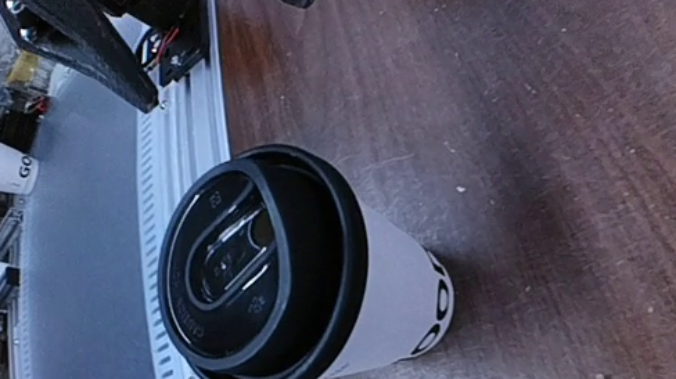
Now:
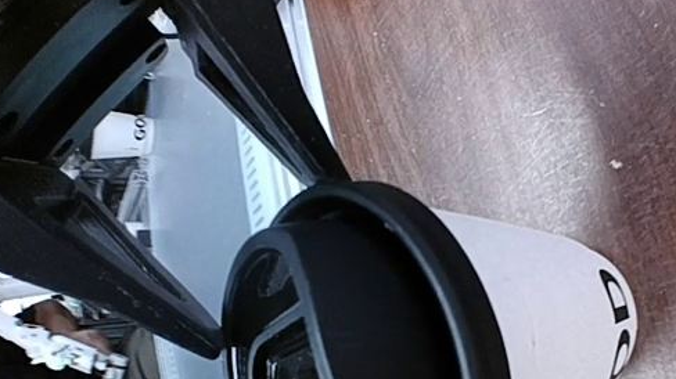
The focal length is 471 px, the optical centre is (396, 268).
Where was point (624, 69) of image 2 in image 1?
[470, 128]
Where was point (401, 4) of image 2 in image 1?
[307, 76]
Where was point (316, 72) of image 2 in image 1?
[224, 124]
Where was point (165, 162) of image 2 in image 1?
[45, 204]
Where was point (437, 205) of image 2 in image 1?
hidden
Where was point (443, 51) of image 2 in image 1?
[338, 113]
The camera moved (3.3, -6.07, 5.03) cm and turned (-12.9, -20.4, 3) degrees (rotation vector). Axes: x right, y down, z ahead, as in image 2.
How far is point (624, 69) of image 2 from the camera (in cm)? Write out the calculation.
Match in image 1: (470, 128)
Lens distortion: too large to triangulate
Depth by eye: about 15.0 cm
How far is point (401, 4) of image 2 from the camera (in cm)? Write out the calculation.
Match in image 1: (307, 76)
Lens distortion: too large to triangulate
Depth by eye: about 23.6 cm
